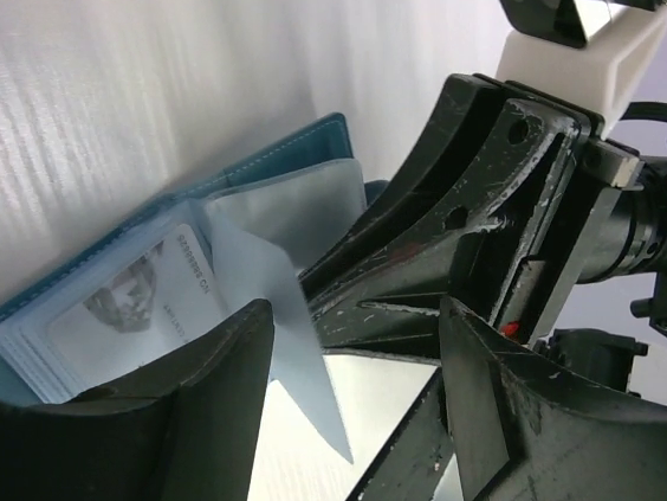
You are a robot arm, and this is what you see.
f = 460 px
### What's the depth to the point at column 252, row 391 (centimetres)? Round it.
12 cm.

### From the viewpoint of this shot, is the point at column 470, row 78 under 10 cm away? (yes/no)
No.

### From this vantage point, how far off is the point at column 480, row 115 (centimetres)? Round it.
17 cm.

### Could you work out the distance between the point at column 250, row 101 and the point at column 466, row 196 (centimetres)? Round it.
10 cm.

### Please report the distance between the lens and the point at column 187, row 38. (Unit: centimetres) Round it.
16 cm.

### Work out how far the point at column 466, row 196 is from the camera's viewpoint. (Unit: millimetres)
151 mm.

